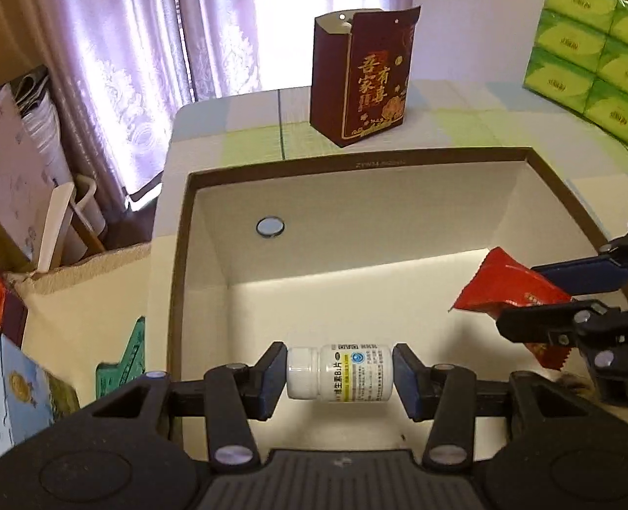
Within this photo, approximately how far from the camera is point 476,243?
11.32 inches

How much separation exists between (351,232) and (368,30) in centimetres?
20.0

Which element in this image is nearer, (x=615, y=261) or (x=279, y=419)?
(x=615, y=261)

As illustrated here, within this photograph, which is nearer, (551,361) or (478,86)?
(551,361)

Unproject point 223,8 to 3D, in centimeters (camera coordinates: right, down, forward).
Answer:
(-31.4, -81.1, 98.1)

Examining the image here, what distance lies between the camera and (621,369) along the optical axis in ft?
0.269

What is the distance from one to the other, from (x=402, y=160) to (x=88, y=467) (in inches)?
8.55

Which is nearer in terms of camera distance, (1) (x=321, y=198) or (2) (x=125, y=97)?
(1) (x=321, y=198)

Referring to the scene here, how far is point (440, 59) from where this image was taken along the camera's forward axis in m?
1.011

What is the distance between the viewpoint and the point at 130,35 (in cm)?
94.6

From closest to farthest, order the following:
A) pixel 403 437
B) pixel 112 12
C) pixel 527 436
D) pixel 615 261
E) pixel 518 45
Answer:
pixel 527 436
pixel 615 261
pixel 403 437
pixel 518 45
pixel 112 12

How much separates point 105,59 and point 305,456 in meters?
1.364

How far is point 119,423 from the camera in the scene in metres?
0.065

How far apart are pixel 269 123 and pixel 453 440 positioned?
1.456 ft

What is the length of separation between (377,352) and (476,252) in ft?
0.670

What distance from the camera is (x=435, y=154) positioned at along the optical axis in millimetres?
217

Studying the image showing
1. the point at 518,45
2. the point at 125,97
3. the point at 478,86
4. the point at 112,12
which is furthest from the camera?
the point at 125,97

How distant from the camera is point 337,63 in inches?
12.87

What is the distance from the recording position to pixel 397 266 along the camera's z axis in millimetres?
290

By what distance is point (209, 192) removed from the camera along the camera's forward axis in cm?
21.2

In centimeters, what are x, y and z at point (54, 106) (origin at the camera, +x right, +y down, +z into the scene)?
(-90.0, -50.8, 94.6)

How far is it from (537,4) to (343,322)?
0.777 m

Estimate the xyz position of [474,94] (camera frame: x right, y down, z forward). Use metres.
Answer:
(0.250, -0.258, 0.502)
